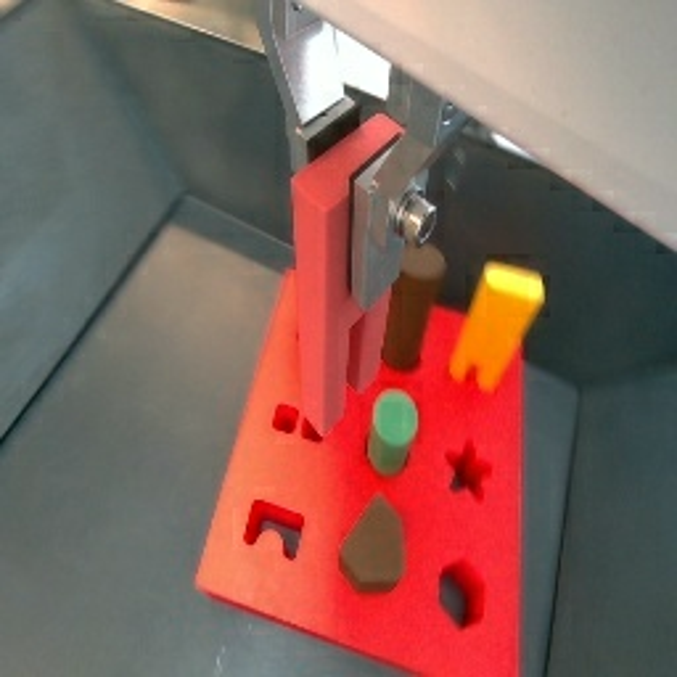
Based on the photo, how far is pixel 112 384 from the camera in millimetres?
416

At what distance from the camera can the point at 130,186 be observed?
1.585ft

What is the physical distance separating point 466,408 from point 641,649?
168 mm

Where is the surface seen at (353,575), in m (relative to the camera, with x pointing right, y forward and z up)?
(0.014, 0.262, -0.114)

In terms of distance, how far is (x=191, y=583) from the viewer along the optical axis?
1.128ft

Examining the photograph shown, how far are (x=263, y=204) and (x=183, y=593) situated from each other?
31.3cm

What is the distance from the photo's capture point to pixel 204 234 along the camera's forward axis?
0.498 meters

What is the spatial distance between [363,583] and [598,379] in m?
0.297

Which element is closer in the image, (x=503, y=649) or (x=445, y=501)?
(x=503, y=649)

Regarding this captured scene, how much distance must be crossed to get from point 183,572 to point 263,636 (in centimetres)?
7.9

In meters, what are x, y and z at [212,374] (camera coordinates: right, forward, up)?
(-0.121, 0.423, -0.028)

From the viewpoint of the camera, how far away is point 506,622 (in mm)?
289

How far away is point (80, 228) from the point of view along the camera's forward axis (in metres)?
0.444

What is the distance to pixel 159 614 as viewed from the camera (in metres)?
0.334

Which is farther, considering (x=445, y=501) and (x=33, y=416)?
(x=33, y=416)

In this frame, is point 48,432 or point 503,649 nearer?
point 503,649

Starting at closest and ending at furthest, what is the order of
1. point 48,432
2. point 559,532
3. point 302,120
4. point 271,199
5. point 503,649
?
point 302,120 < point 503,649 < point 559,532 < point 48,432 < point 271,199

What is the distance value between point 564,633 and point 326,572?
0.193 meters

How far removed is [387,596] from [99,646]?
0.230 meters

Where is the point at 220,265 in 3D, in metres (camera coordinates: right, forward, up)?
(-0.128, 0.478, 0.063)

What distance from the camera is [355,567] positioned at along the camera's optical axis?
25.7cm

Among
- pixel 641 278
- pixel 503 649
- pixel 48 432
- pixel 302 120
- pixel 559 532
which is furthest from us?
pixel 48 432

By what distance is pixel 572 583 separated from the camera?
1.095 ft
